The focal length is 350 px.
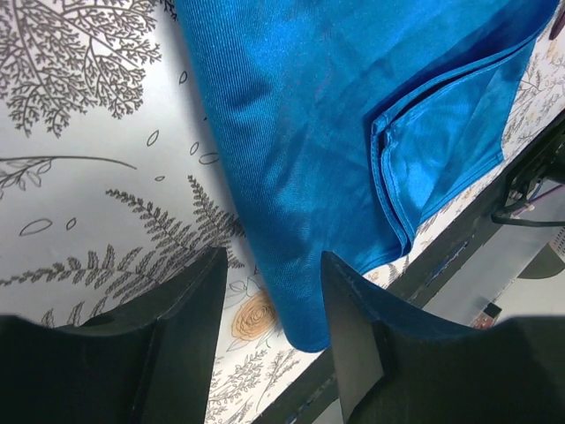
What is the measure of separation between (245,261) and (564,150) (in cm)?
43.2

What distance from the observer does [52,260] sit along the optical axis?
0.360 feet

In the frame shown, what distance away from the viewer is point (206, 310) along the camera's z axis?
0.108 m

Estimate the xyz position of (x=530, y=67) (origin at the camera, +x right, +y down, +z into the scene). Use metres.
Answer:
(0.199, -0.115, 0.267)

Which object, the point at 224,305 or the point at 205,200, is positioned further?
the point at 224,305

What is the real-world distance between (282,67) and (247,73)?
1.6 centimetres

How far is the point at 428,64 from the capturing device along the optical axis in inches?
7.05

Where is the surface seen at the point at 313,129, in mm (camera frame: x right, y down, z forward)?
(16, -36, 145)

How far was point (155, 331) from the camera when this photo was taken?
6.6 cm

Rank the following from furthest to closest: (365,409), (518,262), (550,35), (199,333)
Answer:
(518,262) > (550,35) > (199,333) > (365,409)

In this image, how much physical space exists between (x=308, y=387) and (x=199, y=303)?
25.5 cm

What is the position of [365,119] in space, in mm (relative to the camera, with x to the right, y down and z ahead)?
(44, -47, 169)

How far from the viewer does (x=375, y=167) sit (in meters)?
0.188

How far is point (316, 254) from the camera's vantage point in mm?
183

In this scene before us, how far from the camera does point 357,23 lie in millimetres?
135

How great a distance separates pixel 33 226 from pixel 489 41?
0.801 ft

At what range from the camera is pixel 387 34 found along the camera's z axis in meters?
0.149

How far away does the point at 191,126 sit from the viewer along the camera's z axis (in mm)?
117

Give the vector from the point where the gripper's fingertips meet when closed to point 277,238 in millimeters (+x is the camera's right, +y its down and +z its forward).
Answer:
(2, -7, 6)

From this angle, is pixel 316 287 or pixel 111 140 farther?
pixel 316 287

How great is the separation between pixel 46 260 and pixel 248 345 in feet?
0.439

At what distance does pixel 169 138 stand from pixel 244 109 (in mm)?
27

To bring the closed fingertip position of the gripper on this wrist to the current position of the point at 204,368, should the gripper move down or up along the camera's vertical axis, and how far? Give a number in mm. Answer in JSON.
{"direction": "down", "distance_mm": 30}

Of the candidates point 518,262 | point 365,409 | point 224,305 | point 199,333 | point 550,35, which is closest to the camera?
point 365,409

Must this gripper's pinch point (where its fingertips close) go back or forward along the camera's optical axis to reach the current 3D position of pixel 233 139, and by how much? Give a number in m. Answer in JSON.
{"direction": "back", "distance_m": 0.033}

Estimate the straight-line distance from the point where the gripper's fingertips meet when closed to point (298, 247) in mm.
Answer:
22

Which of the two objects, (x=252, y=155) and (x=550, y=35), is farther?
(x=550, y=35)
